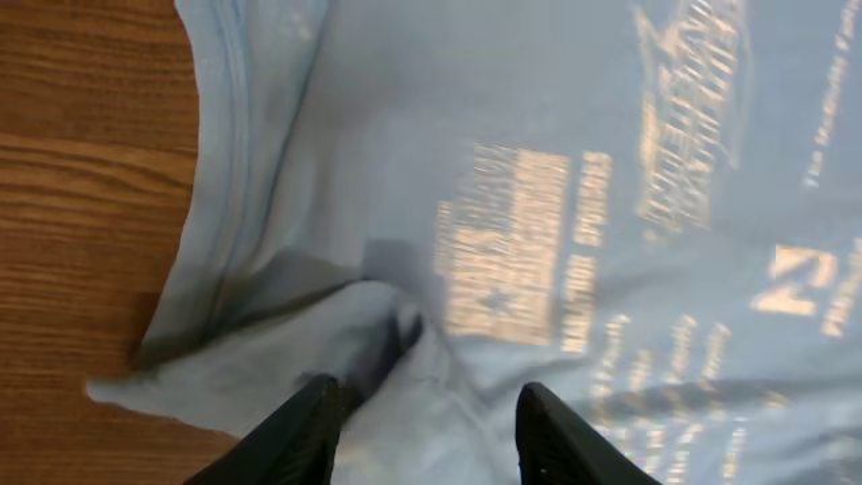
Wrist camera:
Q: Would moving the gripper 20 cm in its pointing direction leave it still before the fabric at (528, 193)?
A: No
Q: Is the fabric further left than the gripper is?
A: No
